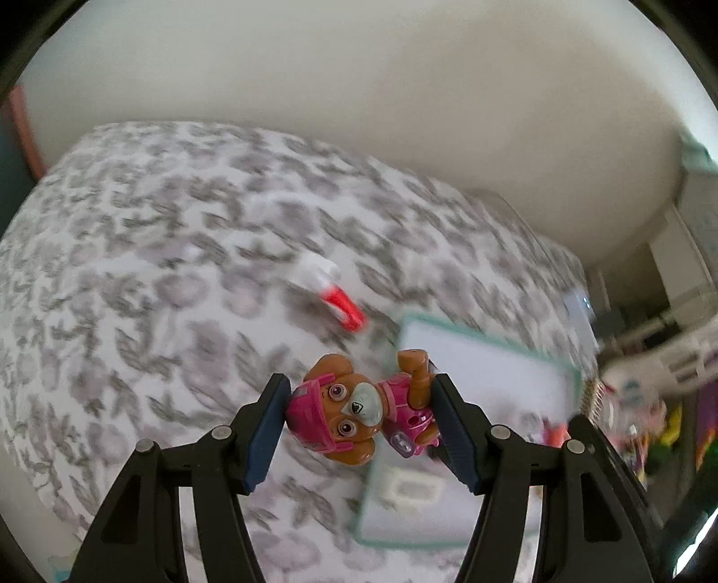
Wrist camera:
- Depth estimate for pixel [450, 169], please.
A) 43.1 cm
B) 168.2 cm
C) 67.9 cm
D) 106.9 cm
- A
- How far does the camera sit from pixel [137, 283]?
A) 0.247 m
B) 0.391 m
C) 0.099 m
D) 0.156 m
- A
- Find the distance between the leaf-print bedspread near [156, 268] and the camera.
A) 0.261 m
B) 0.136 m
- A
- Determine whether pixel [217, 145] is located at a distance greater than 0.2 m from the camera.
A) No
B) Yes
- B
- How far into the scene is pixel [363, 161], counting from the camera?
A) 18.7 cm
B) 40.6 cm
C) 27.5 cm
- B
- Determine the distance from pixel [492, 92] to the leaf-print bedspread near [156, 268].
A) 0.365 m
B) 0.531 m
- B
